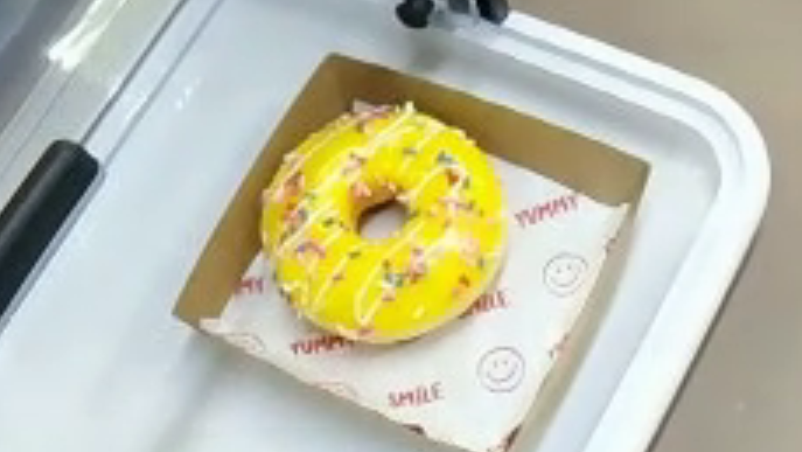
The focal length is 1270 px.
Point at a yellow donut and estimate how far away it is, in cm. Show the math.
Location: (401, 285)
Endpoints: (278, 286), (488, 166)
Span in the image = sqrt((488 - 278)^2 + (286 - 166)^2) = 242 px
Actual span: about 9.2 cm
Distance from the camera = focal length * actual span / span in the image = 1270 * 9.2 / 242 = 48.3 cm
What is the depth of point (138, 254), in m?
0.53
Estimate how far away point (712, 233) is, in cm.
44.3
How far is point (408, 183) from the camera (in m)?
0.47
